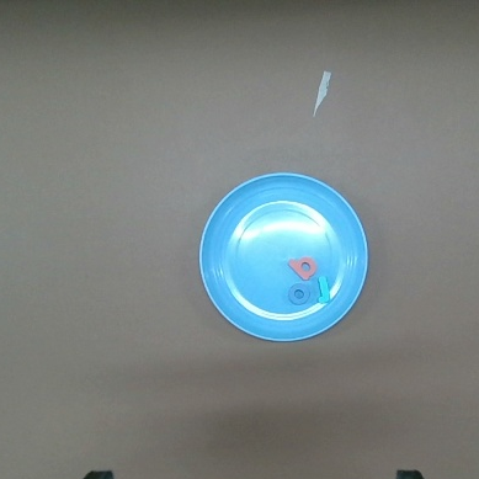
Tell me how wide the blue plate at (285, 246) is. That'd be about 19.9 cm.
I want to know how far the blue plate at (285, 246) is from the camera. Its depth is about 57.9 cm.
